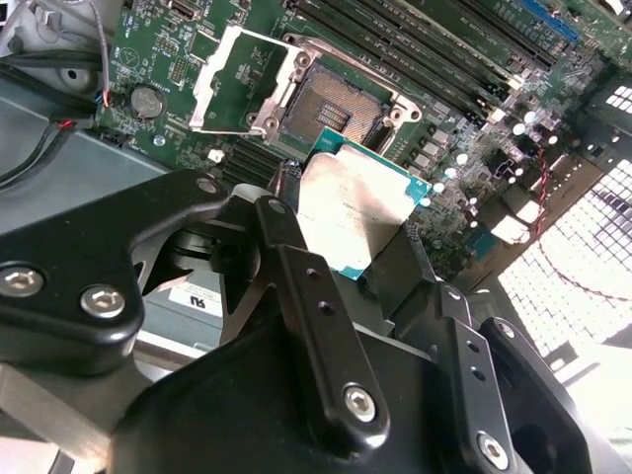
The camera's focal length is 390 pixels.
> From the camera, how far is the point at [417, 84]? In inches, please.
9.9
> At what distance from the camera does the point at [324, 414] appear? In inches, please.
2.4
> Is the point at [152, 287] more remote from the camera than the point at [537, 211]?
Nope.
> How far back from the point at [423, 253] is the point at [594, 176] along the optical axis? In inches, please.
4.2
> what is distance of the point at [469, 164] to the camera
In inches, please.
11.2
